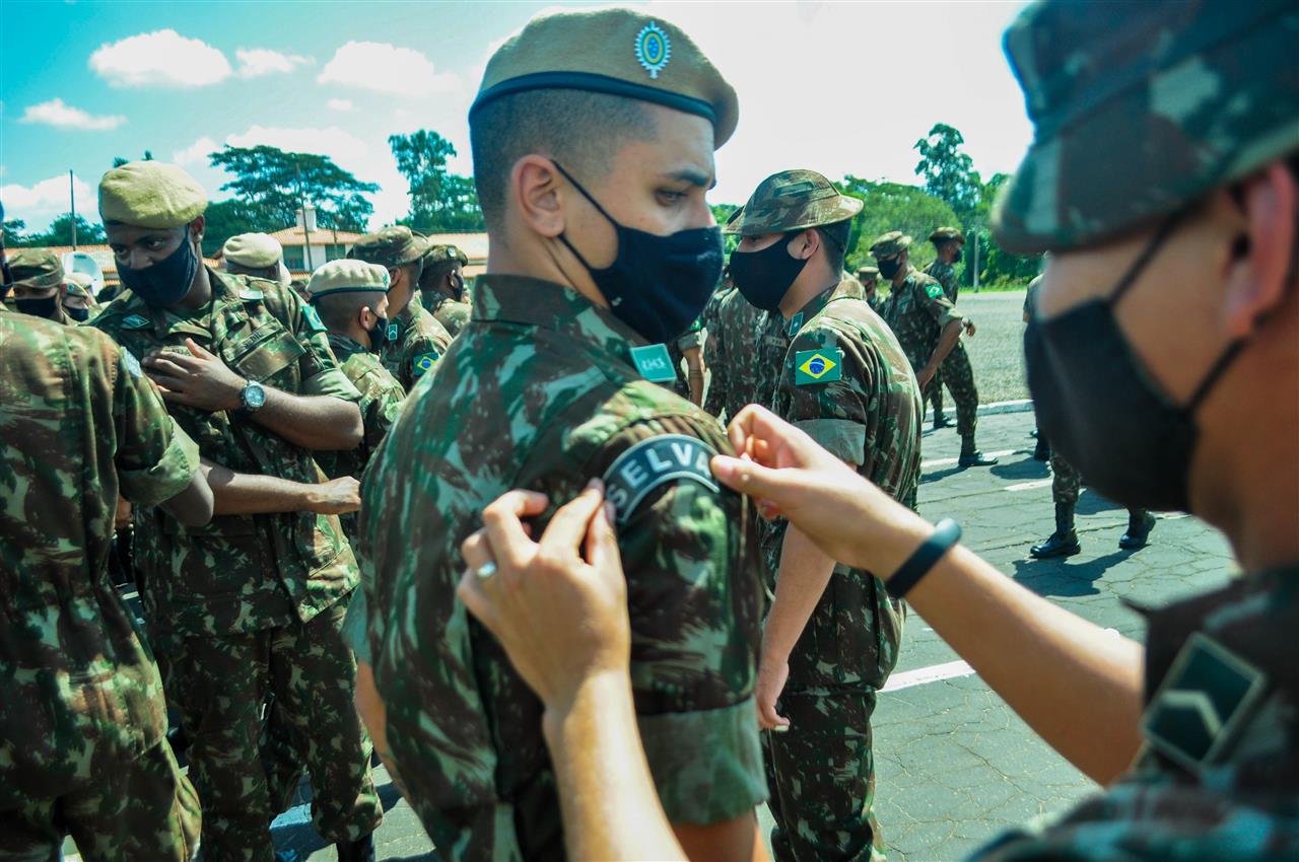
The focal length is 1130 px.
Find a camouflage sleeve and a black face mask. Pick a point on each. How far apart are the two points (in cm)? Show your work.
Camouflage sleeve: at (687, 616), depth: about 81.5 cm
Black face mask: at (1114, 402), depth: about 70.2 cm
Gap in the image plane: about 30.1 cm
Depth gap = 81.5 - 70.2 = 11.3 cm
Straight-line distance = sqrt(gap in the image plane^2 + depth gap^2) = sqrt(30.1^2 + 11.3^2) = 32.2 cm
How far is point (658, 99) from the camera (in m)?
1.011
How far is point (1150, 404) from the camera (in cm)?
67.6
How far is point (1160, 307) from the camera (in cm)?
65.1
